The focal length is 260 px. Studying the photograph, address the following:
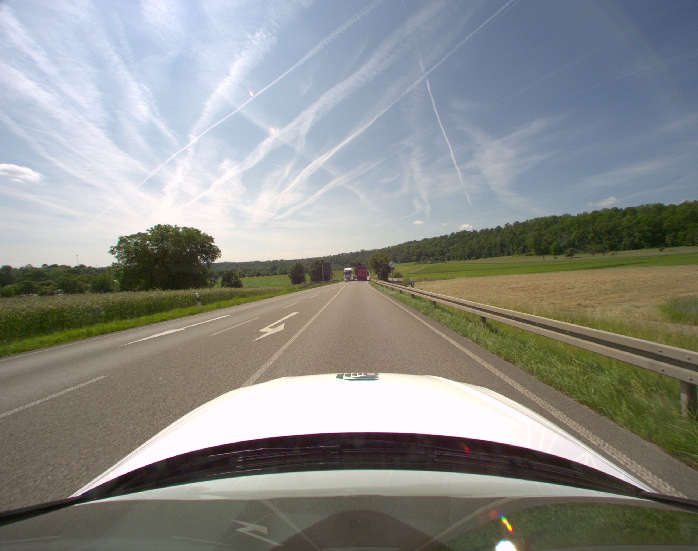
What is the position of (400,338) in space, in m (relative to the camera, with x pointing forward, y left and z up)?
(6.12, -1.10, -1.50)

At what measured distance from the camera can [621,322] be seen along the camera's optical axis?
10256mm

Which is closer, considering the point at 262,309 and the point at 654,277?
the point at 262,309

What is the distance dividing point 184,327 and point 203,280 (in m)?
51.9

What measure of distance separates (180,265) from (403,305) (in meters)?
55.8

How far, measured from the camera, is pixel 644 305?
21.7 m

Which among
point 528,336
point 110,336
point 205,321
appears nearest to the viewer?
point 528,336

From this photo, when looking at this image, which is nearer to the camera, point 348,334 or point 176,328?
point 348,334

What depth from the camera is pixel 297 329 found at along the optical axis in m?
7.46

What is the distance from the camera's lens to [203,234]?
5497 cm

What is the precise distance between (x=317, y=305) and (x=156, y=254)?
186ft

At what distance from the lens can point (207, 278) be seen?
56179 mm

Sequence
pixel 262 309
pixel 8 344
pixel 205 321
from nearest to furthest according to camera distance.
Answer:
1. pixel 8 344
2. pixel 205 321
3. pixel 262 309

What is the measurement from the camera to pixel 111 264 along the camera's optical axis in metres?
49.9

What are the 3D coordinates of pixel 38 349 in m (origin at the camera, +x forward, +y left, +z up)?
(6.46, 7.81, -1.86)

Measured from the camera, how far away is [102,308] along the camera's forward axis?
34.9 feet

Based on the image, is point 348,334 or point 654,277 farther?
point 654,277

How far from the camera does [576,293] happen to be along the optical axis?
34612 millimetres

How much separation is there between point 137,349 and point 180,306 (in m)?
10.1

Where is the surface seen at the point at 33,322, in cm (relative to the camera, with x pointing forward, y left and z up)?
(837, 1027, -153)

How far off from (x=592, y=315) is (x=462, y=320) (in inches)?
324

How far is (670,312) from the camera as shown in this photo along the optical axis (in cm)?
1483

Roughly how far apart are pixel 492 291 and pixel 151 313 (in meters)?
49.4
